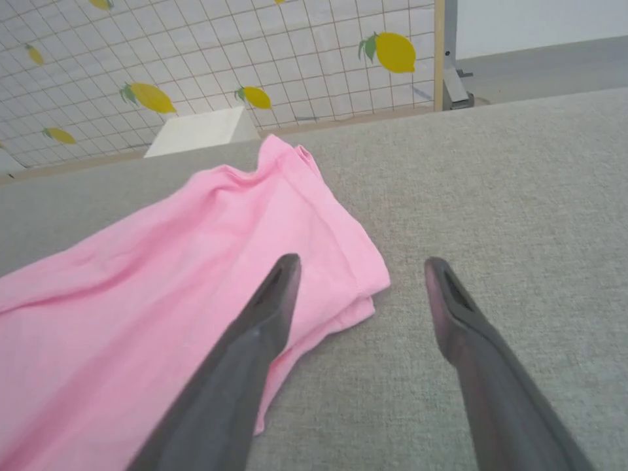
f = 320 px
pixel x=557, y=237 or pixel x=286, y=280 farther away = Pixel x=557, y=237.
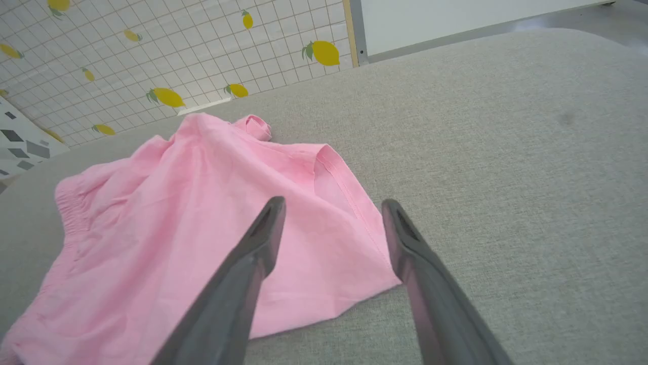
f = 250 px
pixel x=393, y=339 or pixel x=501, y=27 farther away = Pixel x=501, y=27.
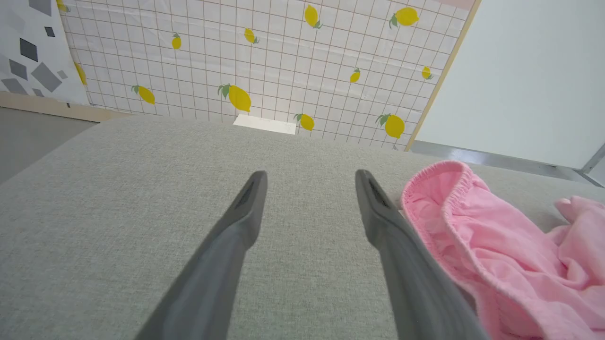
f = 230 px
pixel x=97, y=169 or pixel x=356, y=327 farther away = Pixel x=97, y=169.
